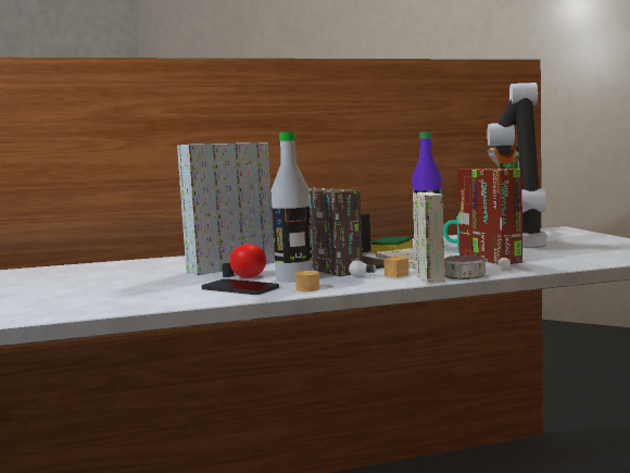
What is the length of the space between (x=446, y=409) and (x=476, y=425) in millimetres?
128

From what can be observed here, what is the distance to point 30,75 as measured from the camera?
1.760 metres

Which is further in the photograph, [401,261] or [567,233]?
[567,233]

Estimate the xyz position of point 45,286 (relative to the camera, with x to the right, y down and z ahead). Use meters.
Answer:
(-0.563, 0.104, 1.402)

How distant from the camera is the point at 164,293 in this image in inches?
49.93

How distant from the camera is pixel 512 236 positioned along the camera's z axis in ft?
4.460

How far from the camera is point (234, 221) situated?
1474mm

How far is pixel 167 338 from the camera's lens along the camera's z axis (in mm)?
1910

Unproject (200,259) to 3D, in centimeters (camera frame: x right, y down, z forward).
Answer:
(-24.9, 5.0, 143.3)

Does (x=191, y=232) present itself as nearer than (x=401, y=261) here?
No

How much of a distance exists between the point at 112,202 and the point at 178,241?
8.19 inches

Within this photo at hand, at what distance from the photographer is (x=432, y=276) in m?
1.218

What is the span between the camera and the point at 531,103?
63.63 inches

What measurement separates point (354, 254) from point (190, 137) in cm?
74.1

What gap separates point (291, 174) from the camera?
1.287m

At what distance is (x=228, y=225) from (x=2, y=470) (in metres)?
1.026

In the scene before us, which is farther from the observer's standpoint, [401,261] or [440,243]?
[401,261]
